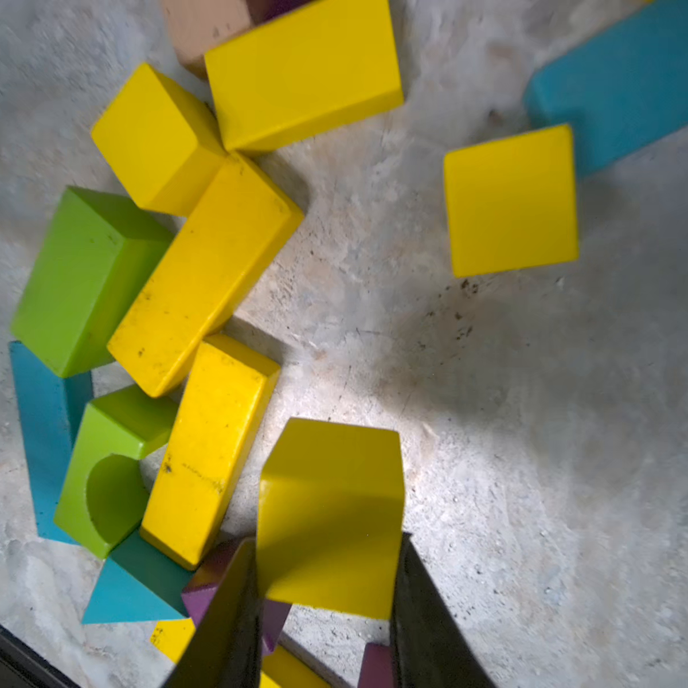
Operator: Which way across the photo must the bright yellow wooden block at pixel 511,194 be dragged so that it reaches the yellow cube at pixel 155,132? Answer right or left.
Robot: Left.
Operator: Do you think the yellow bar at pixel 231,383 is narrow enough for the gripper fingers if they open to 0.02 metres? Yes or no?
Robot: No.
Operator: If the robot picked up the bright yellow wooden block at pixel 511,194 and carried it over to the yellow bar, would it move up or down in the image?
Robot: Down.
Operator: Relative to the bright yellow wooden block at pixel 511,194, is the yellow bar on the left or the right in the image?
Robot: Left.
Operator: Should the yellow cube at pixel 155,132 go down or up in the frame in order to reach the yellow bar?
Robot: Down.
